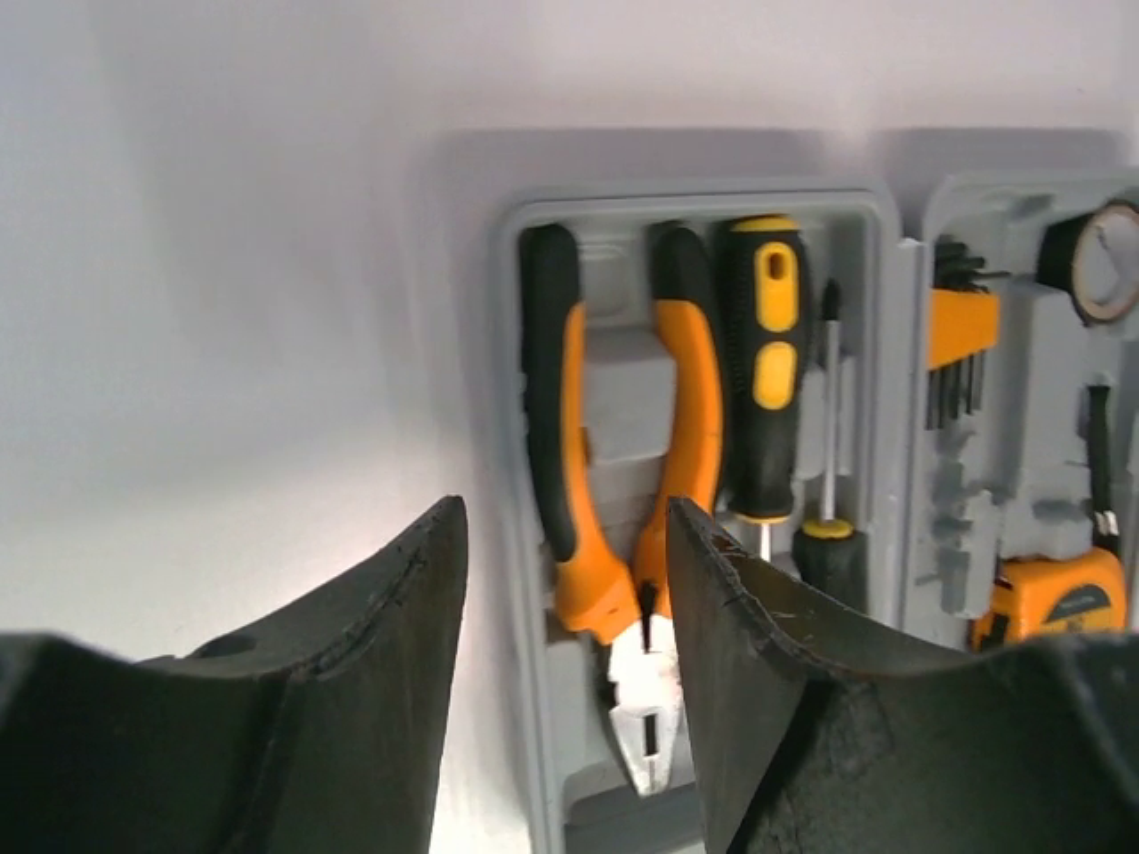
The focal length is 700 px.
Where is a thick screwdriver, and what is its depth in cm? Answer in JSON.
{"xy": [766, 289], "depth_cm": 17.7}
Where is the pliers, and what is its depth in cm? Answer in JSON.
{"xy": [595, 595], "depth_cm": 17.9}
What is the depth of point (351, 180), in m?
0.163
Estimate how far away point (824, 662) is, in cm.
6.3
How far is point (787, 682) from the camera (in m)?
0.064
